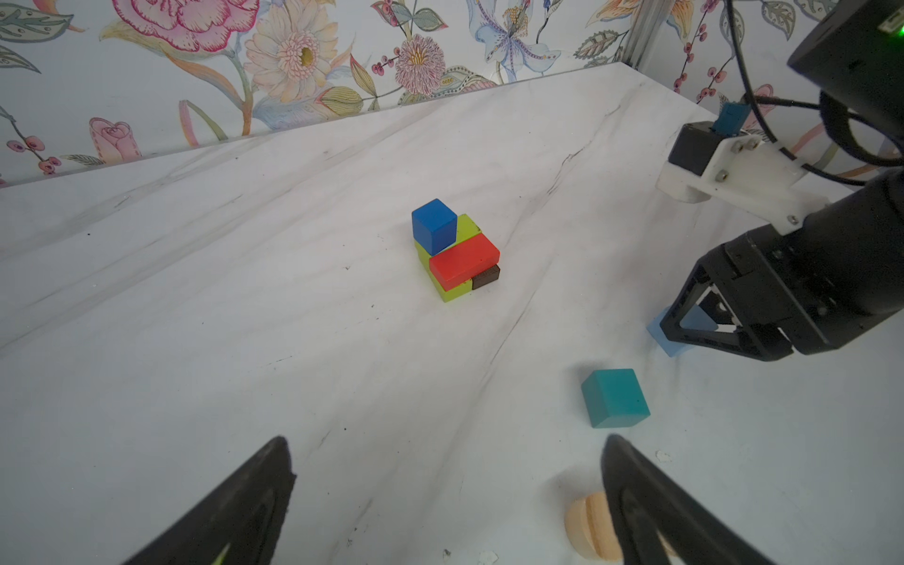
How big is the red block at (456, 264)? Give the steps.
Real size ≈ 6.3 cm
Edge pixels: (435, 276), (493, 244)
Apparent size = √((493 - 435)² + (276 - 244)²) = 66 px
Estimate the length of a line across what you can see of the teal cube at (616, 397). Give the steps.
Real size ≈ 3.9 cm
Edge pixels: (586, 406), (641, 390)
Apparent size = √((641 - 586)² + (406 - 390)²) = 57 px
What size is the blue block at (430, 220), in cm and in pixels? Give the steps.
Real size ≈ 4.0 cm
Edge pixels: (422, 206), (447, 246)
Apparent size = √((447 - 422)² + (246 - 206)²) = 47 px
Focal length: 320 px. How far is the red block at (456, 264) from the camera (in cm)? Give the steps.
Depth = focal length · real size / apparent size = 320 · 6.3 / 66 = 30.5 cm
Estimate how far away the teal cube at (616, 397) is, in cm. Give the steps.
Depth = focal length · real size / apparent size = 320 · 3.9 / 57 = 21.9 cm
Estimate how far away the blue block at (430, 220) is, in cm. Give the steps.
Depth = focal length · real size / apparent size = 320 · 4.0 / 47 = 27.2 cm
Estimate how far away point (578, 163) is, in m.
0.43
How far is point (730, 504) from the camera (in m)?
0.21
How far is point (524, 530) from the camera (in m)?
0.20
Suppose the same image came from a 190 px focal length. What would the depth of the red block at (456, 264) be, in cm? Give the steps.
Depth = focal length · real size / apparent size = 190 · 6.3 / 66 = 18.1 cm
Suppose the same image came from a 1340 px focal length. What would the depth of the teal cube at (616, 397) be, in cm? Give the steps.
Depth = focal length · real size / apparent size = 1340 · 3.9 / 57 = 91.7 cm
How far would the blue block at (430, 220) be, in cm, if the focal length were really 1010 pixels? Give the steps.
Depth = focal length · real size / apparent size = 1010 · 4.0 / 47 = 86.0 cm
